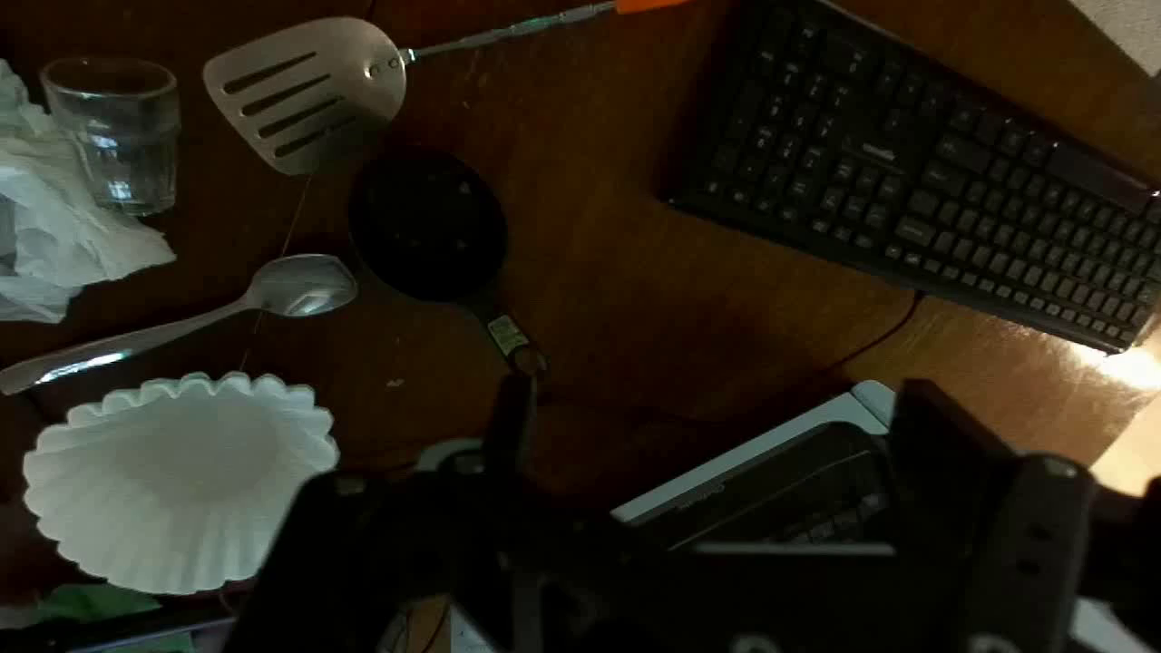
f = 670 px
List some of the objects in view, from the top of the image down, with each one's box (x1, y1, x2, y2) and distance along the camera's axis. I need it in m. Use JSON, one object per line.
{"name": "black keyboard", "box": [670, 0, 1161, 352], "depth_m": 0.407}
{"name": "metal slotted spatula", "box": [203, 0, 687, 175], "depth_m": 0.339}
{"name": "clear drinking glass", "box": [41, 57, 180, 216], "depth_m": 0.299}
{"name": "white plastic bag", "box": [0, 60, 175, 323], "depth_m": 0.317}
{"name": "small black frying pan", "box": [348, 150, 547, 376], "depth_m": 0.388}
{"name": "metal spoon", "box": [0, 254, 357, 395], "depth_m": 0.375}
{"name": "white scalloped bowl", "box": [24, 372, 338, 594], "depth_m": 0.417}

